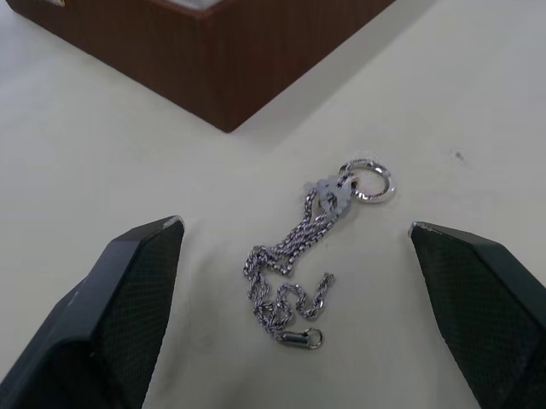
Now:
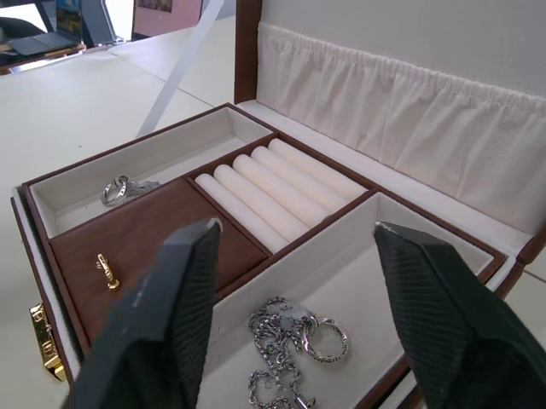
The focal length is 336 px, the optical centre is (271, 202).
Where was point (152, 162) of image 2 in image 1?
out of view
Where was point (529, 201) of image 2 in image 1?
out of view
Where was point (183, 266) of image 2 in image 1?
on the gripper
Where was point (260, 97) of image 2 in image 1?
out of view
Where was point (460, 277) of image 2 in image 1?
on the gripper
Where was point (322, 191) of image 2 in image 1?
out of view
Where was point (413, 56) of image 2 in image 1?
out of view
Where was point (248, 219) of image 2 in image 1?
out of view
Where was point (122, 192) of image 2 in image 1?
out of view
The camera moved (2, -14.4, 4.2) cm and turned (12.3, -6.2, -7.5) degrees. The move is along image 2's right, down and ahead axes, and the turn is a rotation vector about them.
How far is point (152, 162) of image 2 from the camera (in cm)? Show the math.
In image 1: out of view, so can't triangulate
Depth by eye ≈ 24.4 cm
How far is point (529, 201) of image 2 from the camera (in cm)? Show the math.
In image 1: out of view, so can't triangulate
Depth by eye ≈ 16.5 cm
